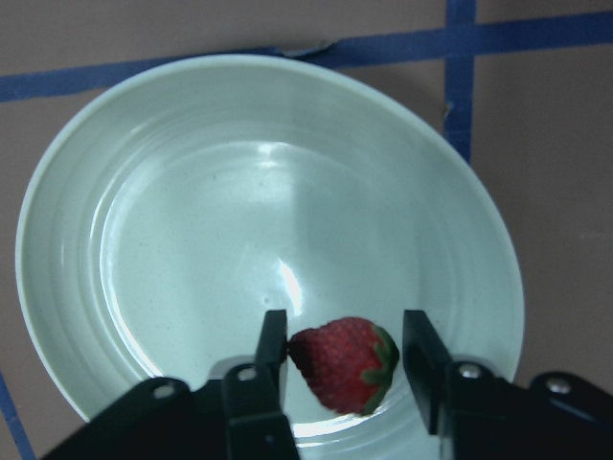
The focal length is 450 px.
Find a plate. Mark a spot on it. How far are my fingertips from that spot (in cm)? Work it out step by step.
Where the fingertips would meet: pixel (346, 337), depth ≈ 15.9 cm
Plate: pixel (224, 189), depth ≈ 17.6 cm
Forward = object depth − fingertip depth = 17.6 − 15.9 = 1.7 cm
Right of the fingertips ≈ -4.7 cm
Down from the fingertips ≈ -5.4 cm
Distance = √(forward² + right² + down²) = √(1.7² + (-4.7)² + (-5.4)²) = 7.4 cm
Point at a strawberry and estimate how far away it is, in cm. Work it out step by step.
Pixel: (346, 358)
Edges: (326, 324), (377, 407)
Size in pixels = √((377 − 326)² + (407 − 324)²) = 97 px
True size ≈ 3.1 cm
Distance = focal length × true size / size in pixels = 450 × 3.1 / 97 = 14.4 cm
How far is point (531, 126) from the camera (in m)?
0.158
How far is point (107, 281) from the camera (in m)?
0.195
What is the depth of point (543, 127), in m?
0.158
